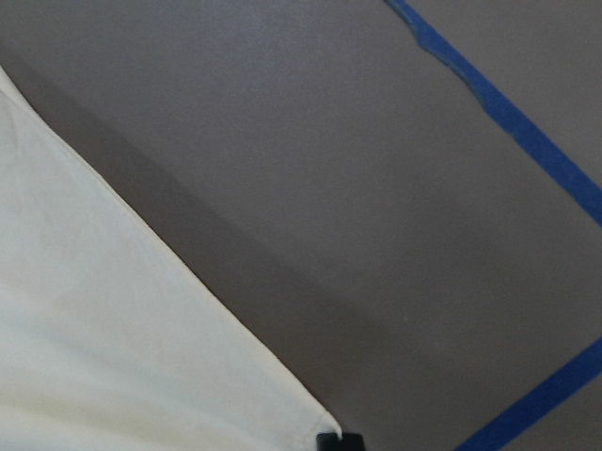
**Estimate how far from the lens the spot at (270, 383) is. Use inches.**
7.0 inches

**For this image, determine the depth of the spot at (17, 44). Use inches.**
9.6 inches

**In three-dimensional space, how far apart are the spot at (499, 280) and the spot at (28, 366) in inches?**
8.6 inches

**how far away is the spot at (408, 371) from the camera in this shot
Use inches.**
7.3 inches

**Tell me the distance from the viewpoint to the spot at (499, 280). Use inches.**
7.1 inches

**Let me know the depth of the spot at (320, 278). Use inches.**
7.7 inches

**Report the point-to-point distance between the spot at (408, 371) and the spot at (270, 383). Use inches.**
2.3 inches

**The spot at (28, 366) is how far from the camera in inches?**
8.2 inches

